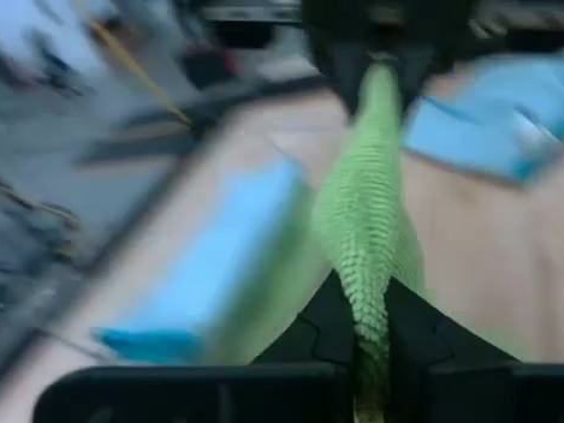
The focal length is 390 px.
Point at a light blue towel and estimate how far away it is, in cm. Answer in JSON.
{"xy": [159, 334], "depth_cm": 25.0}
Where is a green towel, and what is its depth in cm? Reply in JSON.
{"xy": [362, 230], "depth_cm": 9.9}
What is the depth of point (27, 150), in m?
4.133
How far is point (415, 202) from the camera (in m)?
0.393
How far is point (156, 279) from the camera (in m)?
0.445
